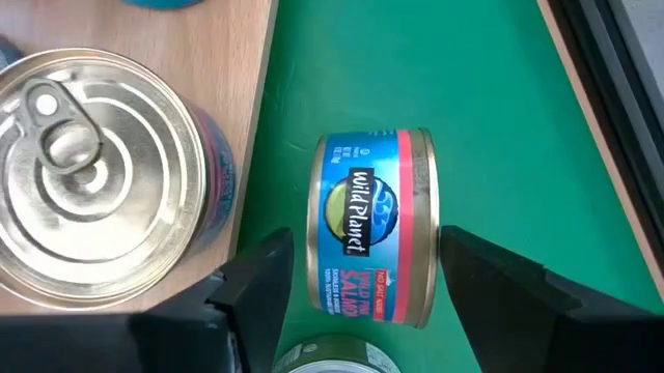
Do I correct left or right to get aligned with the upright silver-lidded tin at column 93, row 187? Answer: Left
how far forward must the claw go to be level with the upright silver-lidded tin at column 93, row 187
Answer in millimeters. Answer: 6 millimeters
